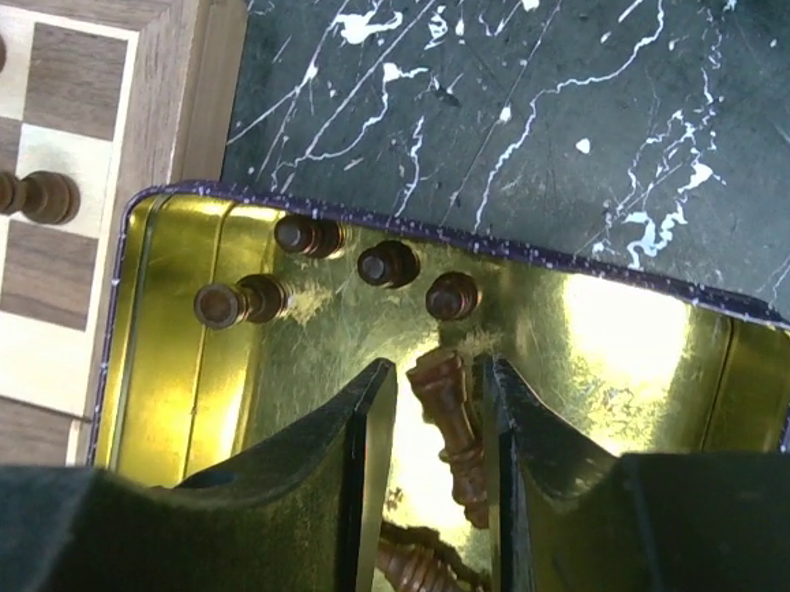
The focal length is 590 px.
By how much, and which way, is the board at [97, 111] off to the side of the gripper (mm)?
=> About 102 mm to the left, I think.
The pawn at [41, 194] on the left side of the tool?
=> Yes.
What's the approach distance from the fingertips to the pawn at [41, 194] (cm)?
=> Close to 5.2 cm.
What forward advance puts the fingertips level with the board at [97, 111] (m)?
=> 0.077 m in the pointing direction.
